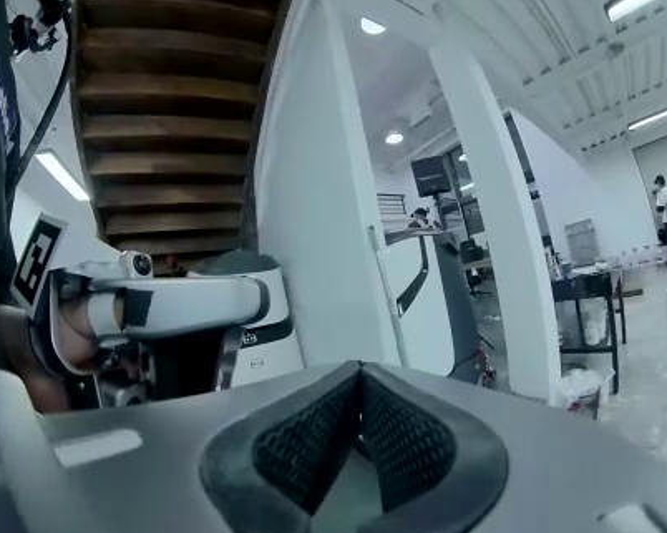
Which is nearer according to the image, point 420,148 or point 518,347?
point 518,347

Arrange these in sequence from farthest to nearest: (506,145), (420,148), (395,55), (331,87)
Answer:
(420,148) → (395,55) → (506,145) → (331,87)

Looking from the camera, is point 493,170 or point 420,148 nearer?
point 493,170

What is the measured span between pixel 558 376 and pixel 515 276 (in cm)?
65.3

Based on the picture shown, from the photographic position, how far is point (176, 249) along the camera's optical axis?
2.148 m

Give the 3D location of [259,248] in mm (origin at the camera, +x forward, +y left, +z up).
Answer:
(2444, 728, 172)

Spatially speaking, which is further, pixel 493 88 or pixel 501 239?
pixel 493 88

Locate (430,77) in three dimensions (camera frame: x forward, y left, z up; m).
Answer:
(4.667, -2.227, 4.464)

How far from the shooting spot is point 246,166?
184.1 cm

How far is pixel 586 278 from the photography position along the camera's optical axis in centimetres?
114.6

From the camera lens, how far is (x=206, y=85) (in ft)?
4.221

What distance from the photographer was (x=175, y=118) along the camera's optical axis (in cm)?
139.1

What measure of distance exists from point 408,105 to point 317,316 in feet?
21.996

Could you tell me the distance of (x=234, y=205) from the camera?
6.890 ft

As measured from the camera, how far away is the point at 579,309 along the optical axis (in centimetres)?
132.3

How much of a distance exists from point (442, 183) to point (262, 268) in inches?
59.70

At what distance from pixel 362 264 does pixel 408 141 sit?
25.856 ft

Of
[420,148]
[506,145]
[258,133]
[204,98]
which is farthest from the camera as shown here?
[420,148]

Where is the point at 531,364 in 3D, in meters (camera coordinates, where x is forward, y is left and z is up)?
(1.078, -1.039, -0.558)

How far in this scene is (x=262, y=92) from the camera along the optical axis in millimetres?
1414

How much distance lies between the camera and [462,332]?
1.301m

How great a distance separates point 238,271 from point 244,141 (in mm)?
987

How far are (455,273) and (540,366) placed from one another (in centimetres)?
70.3
